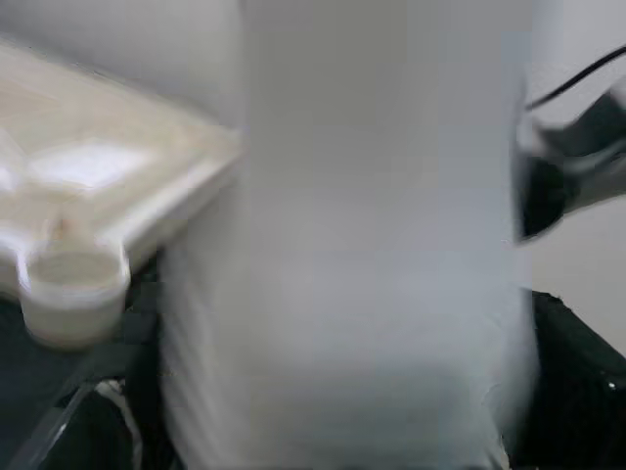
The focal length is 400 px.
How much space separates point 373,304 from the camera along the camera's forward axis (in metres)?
0.07

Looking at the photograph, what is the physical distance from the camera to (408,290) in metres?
0.07

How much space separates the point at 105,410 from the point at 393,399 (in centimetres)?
4.4

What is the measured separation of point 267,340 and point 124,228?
24.4 cm

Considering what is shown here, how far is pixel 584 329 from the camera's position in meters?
0.07

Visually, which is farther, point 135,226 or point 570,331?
point 135,226

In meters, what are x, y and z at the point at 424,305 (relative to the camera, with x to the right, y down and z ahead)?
(0.019, 0.012, 0.069)

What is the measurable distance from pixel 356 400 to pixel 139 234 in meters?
0.25

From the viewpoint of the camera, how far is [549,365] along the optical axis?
6.9 cm

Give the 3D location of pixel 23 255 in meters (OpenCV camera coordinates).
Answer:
(-0.168, 0.012, 0.227)

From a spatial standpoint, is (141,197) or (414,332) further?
(141,197)

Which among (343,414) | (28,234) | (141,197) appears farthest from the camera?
(141,197)

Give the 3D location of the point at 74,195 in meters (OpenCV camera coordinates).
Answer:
(-0.174, -0.028, 0.284)

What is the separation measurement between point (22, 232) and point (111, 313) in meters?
0.08

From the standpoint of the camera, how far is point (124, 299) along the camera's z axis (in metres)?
0.24

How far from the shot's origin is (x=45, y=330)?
0.22 m

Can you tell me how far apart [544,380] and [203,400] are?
61mm

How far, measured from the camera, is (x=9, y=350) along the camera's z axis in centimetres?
20.7

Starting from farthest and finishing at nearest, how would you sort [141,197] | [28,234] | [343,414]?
1. [141,197]
2. [28,234]
3. [343,414]

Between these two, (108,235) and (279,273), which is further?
(108,235)

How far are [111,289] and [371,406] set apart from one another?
20.3 centimetres

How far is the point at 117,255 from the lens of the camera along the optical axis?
0.824 feet

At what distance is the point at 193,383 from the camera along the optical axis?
74 millimetres
